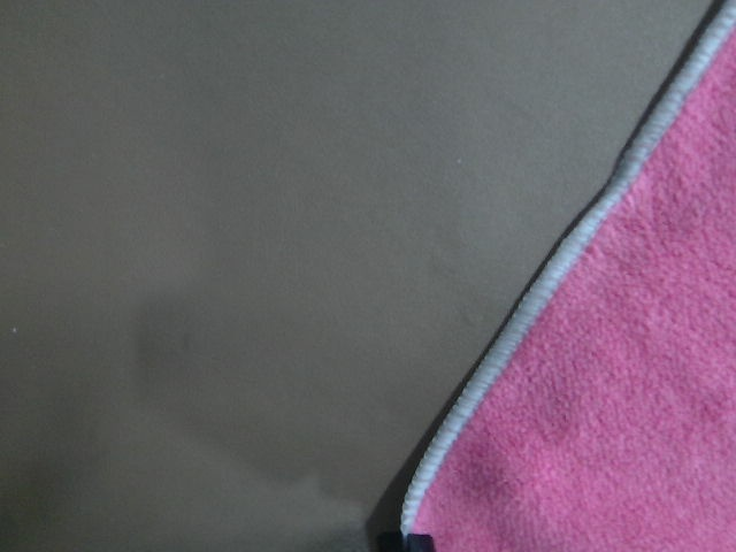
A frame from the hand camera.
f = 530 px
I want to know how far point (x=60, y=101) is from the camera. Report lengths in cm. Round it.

16 cm

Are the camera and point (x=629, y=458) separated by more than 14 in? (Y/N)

N

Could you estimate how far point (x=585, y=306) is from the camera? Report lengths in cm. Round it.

16 cm

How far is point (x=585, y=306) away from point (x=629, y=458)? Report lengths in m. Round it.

0.05 m

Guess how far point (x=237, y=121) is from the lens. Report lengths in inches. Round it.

6 in

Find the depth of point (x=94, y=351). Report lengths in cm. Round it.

16 cm

